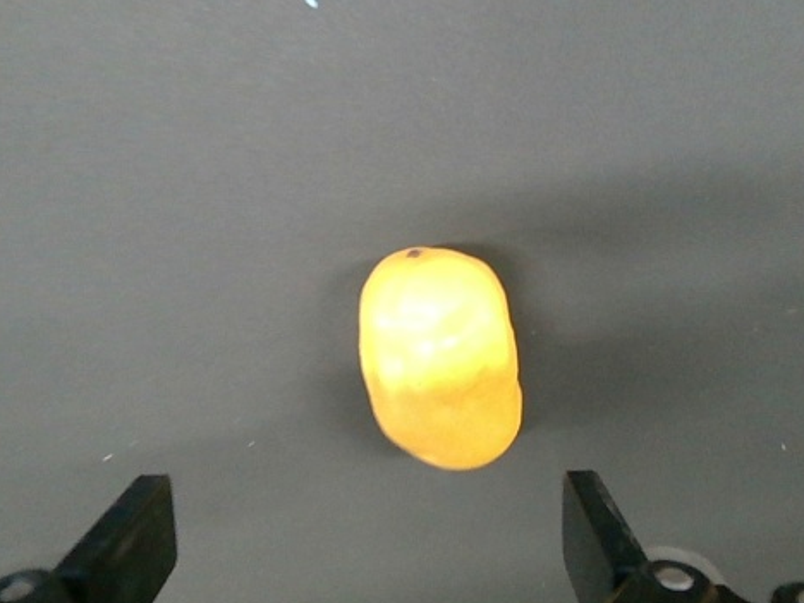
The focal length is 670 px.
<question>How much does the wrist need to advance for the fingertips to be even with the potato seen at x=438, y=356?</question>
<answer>7.1 centimeters.</answer>
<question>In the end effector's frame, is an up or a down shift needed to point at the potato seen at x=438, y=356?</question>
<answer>Up.</answer>
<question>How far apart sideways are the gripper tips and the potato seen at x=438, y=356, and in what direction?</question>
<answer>Right 1.9 centimeters.</answer>
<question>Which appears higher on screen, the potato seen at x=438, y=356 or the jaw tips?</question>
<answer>The potato seen at x=438, y=356.</answer>
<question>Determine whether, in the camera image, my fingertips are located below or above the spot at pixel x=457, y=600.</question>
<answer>Above.</answer>
